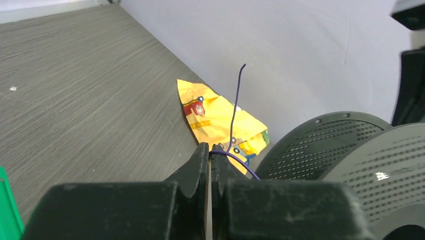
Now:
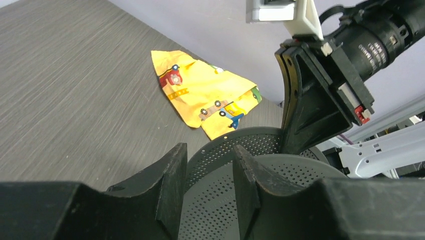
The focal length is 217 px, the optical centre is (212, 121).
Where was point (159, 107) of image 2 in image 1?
[181, 134]
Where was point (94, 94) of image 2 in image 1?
[124, 111]
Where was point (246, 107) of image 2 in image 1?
[257, 148]
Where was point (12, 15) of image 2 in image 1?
[61, 23]
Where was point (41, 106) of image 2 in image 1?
[74, 113]
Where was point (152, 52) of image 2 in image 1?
[178, 80]
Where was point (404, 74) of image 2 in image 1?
hidden
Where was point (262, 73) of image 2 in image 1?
[272, 118]
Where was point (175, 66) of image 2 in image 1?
[200, 98]
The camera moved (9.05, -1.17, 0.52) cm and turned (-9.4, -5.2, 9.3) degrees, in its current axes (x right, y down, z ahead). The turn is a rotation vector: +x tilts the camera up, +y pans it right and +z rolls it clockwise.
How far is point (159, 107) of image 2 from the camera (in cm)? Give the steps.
Same point in image 1: (181, 134)
Lens distortion: small
With the camera's turn undone = (181, 134) rotated by (9.4, 5.2, -9.3) degrees = (200, 102)
Shift in x = 200 - 159 = 41 px
Pixels from centre = 200 - 212 = -12 px
Depth = (focal length * move right - pixels from centre * move ahead) / shift = (217 * 9.05 - (-12) * 0.52) / 41 = (1963.85 - (-6.24)) / 41 = 1970.09 / 41 = 48.1 cm
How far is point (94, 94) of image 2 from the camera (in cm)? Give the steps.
Same point in image 1: (124, 111)
Lens distortion: small
With the camera's turn undone = (124, 111) rotated by (9.4, 5.2, -9.3) degrees = (142, 88)
Shift in x = 142 - 94 = 48 px
Pixels from centre = 142 - 212 = -70 px
Depth = (focal length * move right - pixels from centre * move ahead) / shift = (217 * 9.05 - (-70) * 0.52) / 48 = (1963.85 - (-36.4)) / 48 = 2000.25 / 48 = 41.7 cm
